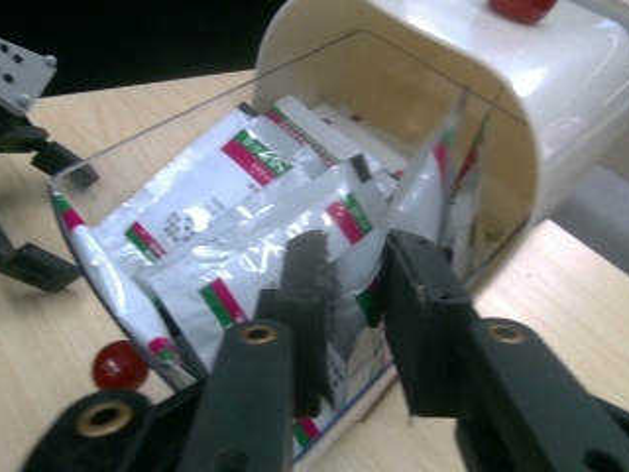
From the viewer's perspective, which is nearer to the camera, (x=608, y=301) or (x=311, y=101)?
(x=311, y=101)

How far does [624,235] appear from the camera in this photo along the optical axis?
5.489 ft

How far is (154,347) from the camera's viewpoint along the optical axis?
8.9 centimetres

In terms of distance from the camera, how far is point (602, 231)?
65.27 inches

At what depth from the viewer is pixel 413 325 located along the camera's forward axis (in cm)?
7.9

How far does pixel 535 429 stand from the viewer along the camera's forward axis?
0.050 m

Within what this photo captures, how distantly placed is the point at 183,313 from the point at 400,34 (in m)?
0.159

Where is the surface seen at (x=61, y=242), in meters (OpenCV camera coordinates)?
(-0.172, 0.005, 0.290)

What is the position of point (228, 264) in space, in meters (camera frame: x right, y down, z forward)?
(-0.023, 0.008, 0.117)

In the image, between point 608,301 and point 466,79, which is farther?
point 608,301

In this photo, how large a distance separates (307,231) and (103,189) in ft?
0.272

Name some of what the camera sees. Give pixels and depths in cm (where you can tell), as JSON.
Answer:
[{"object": "small red knob", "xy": [118, 362]}, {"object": "white round-topped box", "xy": [537, 89], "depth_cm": 12.4}]

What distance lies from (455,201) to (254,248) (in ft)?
0.217

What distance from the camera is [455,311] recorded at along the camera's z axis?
7.4cm

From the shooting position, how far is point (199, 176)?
0.169 m

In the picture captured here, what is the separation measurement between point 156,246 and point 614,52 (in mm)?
205

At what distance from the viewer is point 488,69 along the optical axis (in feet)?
0.389

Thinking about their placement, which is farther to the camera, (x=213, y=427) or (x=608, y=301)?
(x=608, y=301)
